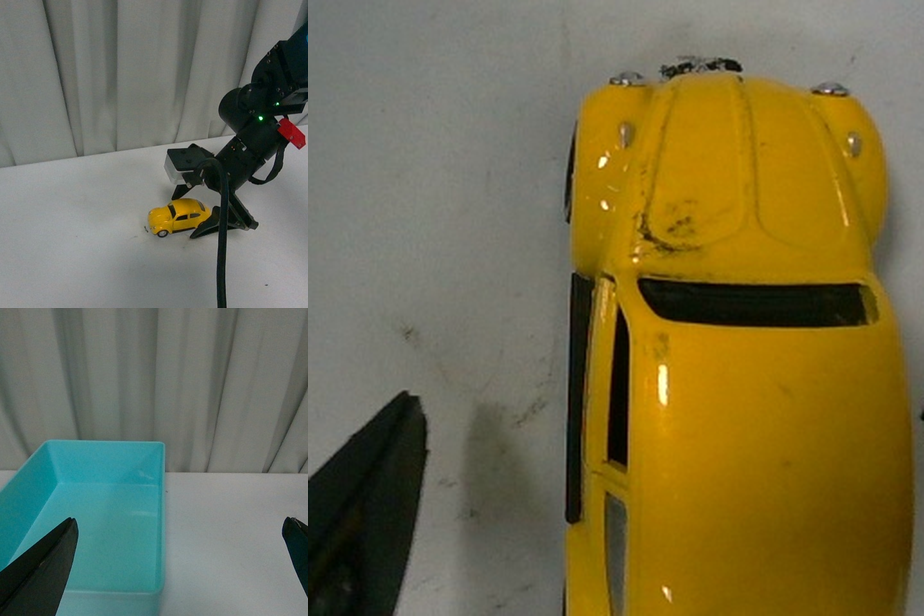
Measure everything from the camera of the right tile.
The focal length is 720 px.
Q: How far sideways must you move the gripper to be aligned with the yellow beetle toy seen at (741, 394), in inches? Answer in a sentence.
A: The side-to-side move that centers the gripper on the yellow beetle toy seen at (741, 394) is 0.4 inches right.
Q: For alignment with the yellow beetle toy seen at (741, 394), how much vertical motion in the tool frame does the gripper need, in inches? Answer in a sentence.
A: In the tool frame, the yellow beetle toy seen at (741, 394)'s up/down displacement from the approach line is 0.4 inches up.
